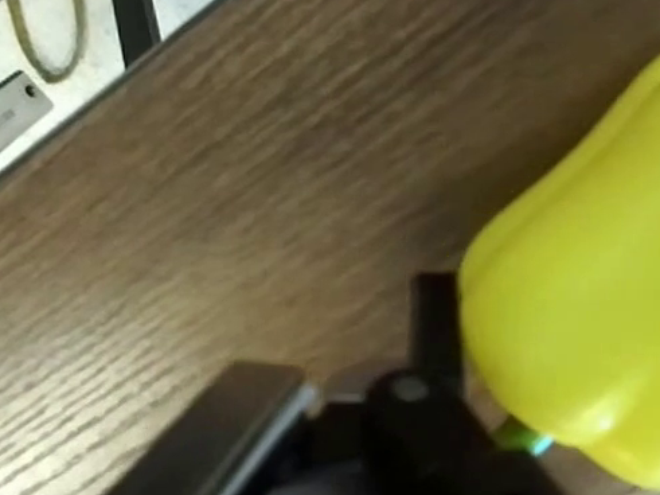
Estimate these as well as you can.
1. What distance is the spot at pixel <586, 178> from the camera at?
~14.2cm
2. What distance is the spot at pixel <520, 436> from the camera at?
~15.1cm
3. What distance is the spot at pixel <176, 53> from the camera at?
~16.4cm
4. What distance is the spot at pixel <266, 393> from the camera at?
~11.9cm
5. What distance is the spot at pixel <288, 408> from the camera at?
~11.8cm
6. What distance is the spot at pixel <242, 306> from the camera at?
~18.6cm
